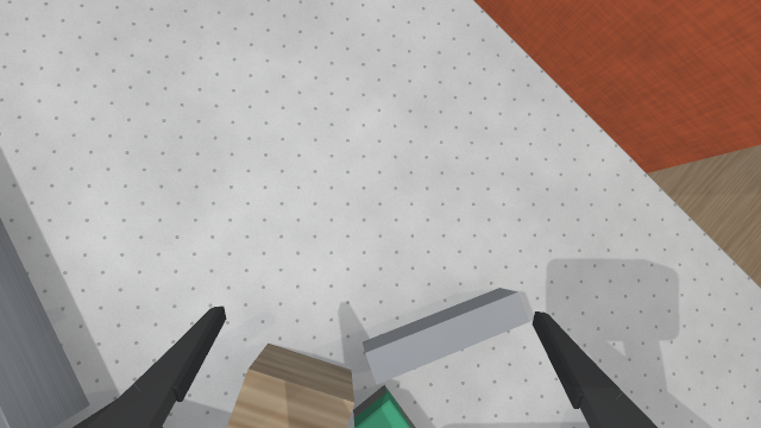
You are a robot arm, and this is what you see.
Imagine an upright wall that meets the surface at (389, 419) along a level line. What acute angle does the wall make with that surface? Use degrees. 90
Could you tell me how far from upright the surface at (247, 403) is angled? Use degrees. 90
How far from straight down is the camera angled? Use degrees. 8
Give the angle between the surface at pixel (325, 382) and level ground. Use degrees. 90
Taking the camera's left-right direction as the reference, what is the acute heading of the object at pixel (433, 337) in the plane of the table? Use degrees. 20
